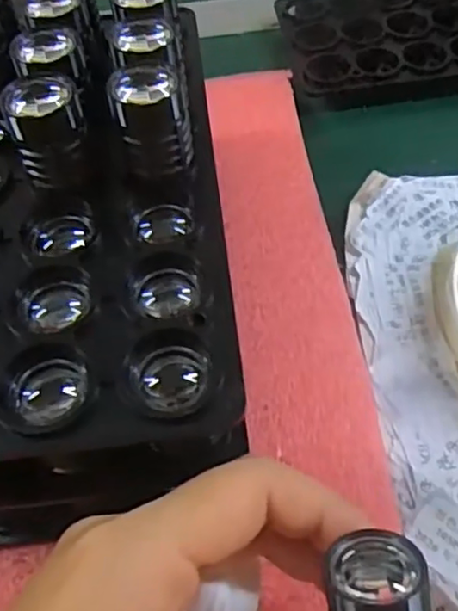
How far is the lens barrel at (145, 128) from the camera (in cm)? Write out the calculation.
Edges: (150, 65), (150, 178)
Physical span ≈ 3.5 cm
Apparent span = 178 − 65 = 113 px
Focal length ≈ 630 px
Depth = focal length × physical span ÷ apparent span = 630 × 3.5 ÷ 113 = 19.5 cm
